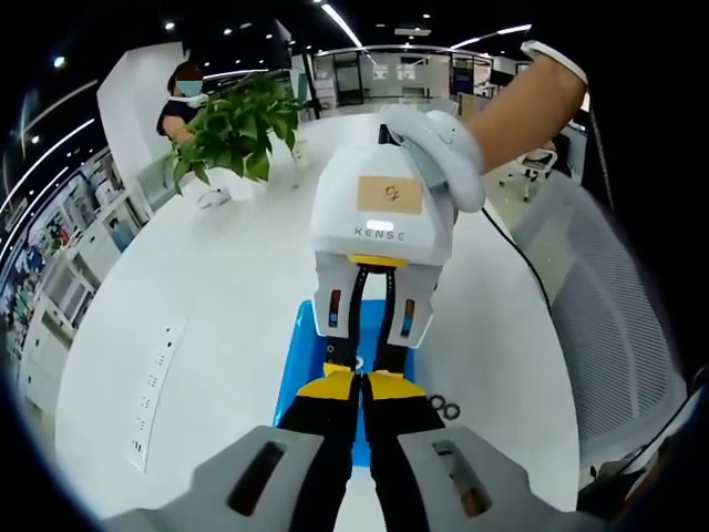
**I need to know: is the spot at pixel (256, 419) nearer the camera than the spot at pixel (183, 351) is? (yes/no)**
Yes.

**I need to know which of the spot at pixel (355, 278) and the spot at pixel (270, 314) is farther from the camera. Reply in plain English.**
The spot at pixel (270, 314), by depth.

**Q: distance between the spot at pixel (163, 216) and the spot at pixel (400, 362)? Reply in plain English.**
About 968 millimeters, straight-line.

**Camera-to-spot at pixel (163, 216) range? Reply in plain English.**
655 millimeters from the camera.

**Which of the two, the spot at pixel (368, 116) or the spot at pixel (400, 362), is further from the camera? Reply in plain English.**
It's the spot at pixel (368, 116).

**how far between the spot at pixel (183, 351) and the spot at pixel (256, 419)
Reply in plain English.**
172 millimeters

